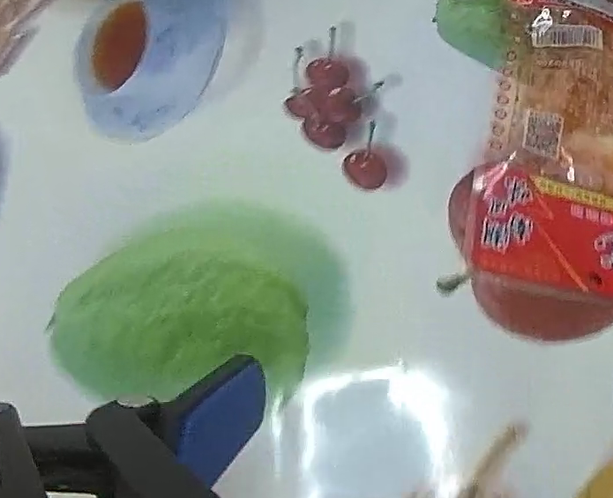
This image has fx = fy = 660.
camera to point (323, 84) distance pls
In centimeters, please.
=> The camera is 28.4 cm from point (323, 84).
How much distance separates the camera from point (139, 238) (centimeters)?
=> The depth is 24.5 cm.
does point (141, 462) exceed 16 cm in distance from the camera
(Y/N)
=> N
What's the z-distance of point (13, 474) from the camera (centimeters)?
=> Estimated at 8.0 cm.
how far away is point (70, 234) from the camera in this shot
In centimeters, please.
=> Its depth is about 24.4 cm.
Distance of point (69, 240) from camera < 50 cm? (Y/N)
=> Y
